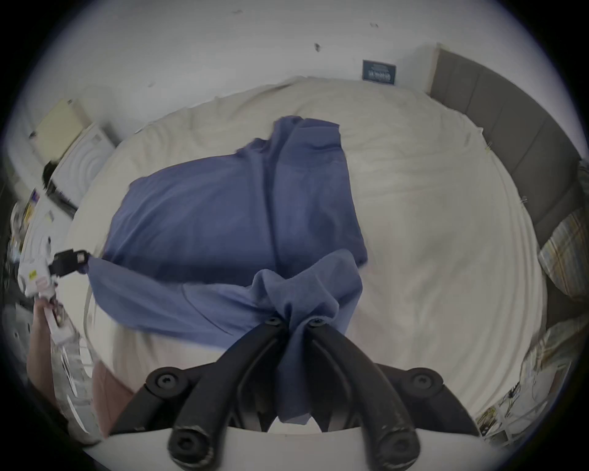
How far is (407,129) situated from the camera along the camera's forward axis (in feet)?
1.041

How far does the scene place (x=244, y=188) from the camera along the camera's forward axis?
0.271m

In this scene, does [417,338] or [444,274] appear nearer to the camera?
[417,338]

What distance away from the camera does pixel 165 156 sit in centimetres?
38.8

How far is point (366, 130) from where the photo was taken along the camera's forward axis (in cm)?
32.3

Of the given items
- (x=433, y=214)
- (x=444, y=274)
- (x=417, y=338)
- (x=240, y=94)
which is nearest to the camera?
(x=417, y=338)

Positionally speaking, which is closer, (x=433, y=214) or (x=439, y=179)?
(x=433, y=214)

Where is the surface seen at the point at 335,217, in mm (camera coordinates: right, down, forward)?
(55, -25, 230)

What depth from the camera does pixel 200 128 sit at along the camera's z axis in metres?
0.435

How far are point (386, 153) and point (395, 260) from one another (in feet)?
0.690

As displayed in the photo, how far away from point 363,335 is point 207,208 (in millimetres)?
290

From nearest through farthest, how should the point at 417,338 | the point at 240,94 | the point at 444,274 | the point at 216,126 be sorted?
the point at 417,338, the point at 444,274, the point at 216,126, the point at 240,94

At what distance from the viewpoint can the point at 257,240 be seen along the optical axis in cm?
23.1

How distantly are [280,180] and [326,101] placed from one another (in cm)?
37.3

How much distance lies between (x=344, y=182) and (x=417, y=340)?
24.8 cm

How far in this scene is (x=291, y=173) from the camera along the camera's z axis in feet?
0.879

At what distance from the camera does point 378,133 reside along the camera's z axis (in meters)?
0.314

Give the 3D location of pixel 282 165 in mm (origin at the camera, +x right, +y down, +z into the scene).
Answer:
(-21, -117, 274)

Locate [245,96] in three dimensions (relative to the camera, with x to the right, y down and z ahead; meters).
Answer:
(-0.195, -0.558, 0.536)

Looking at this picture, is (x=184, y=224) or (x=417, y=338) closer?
(x=417, y=338)

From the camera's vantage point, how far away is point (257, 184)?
265 mm

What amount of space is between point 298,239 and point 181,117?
0.834 metres

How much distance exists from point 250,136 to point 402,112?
0.437m
